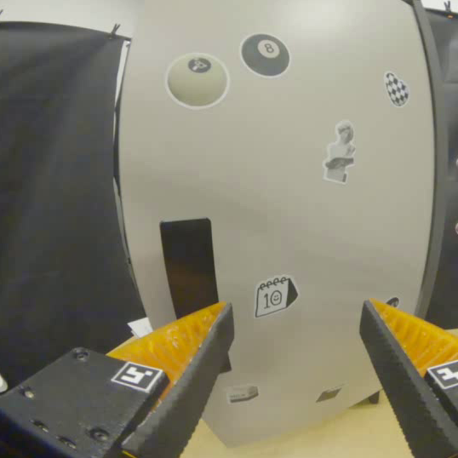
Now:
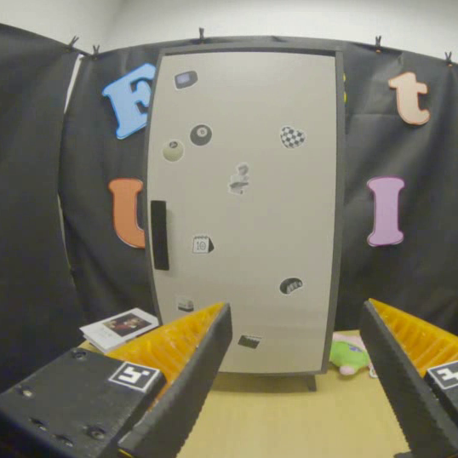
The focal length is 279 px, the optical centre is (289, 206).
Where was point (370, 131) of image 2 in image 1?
[457, 102]
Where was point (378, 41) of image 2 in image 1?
[448, 6]
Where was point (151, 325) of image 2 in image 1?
hidden
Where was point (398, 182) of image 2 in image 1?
out of view
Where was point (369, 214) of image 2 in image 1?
out of view
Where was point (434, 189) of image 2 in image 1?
out of view
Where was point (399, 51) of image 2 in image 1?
out of view
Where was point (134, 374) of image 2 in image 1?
on the gripper
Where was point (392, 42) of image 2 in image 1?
out of view
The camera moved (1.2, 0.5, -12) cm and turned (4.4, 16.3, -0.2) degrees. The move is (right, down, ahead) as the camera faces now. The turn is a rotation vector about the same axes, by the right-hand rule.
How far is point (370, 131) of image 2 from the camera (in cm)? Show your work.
In image 1: (457, 102)
Lens distortion: too large to triangulate
Estimated depth ≈ 102.7 cm
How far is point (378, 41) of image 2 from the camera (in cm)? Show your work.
In image 1: (448, 6)
Lens distortion: too large to triangulate
Estimated depth ≈ 100.9 cm
